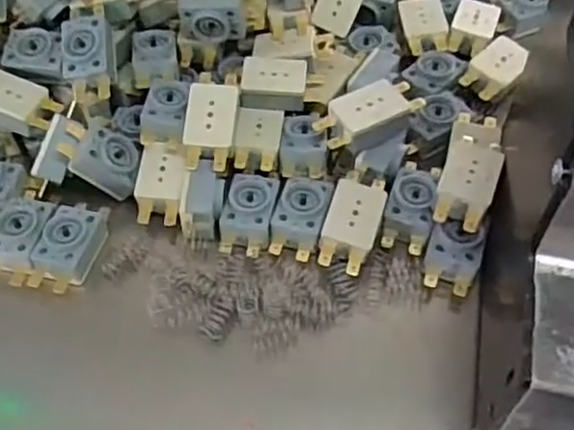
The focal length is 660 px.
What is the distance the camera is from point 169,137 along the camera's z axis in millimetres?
367

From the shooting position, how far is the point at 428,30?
16.90 inches

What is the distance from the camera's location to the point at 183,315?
0.324 m

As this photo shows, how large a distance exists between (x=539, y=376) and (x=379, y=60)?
0.241 metres

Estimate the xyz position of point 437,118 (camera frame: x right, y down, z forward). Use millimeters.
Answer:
(89, -57, 394)

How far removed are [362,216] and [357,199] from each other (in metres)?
0.011

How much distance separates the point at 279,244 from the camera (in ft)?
1.148

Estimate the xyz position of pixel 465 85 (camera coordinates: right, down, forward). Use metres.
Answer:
(0.110, -0.080, 0.412)

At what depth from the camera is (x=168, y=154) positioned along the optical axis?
367 mm

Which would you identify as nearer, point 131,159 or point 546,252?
point 546,252

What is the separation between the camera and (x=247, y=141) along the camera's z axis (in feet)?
1.232

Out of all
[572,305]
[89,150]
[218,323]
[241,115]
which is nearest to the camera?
[572,305]

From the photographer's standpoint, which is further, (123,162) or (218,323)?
(123,162)

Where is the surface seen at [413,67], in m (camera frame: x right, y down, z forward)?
(0.080, -0.093, 0.420)

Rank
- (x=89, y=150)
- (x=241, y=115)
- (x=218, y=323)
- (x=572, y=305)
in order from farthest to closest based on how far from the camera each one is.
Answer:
1. (x=241, y=115)
2. (x=89, y=150)
3. (x=218, y=323)
4. (x=572, y=305)

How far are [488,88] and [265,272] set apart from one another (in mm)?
184

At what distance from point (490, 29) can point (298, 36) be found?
0.128m

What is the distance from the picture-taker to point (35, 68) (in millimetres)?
383

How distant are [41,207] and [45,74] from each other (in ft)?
0.279

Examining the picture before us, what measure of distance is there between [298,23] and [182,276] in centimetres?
17.8

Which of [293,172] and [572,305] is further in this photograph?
[293,172]

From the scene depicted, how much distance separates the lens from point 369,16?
46.0 centimetres

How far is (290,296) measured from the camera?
1.090ft
